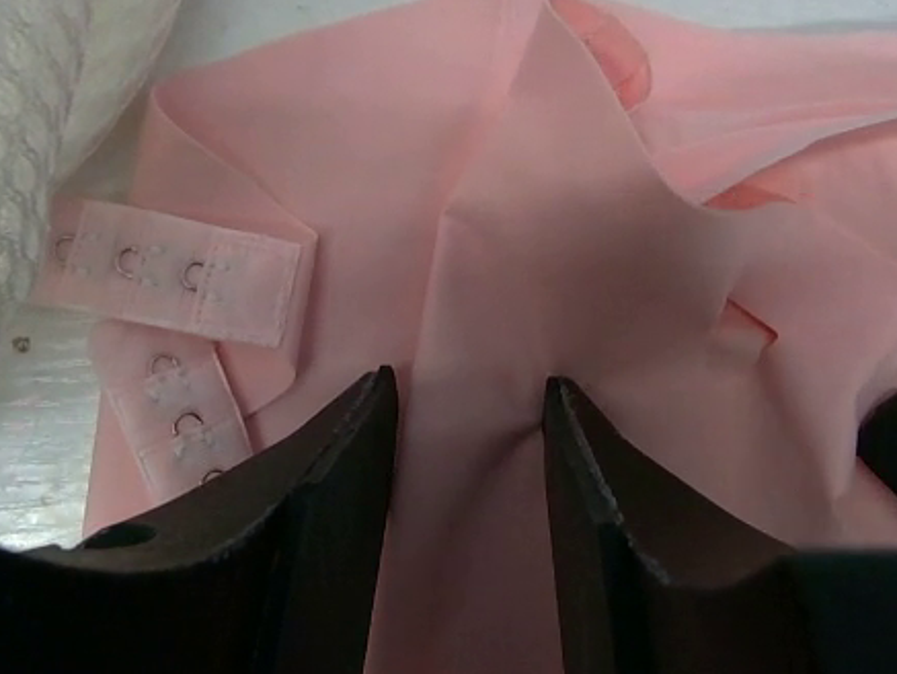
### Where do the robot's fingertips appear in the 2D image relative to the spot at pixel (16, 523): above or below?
above

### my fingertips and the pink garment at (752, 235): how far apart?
7cm

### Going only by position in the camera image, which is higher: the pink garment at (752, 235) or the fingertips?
the pink garment at (752, 235)

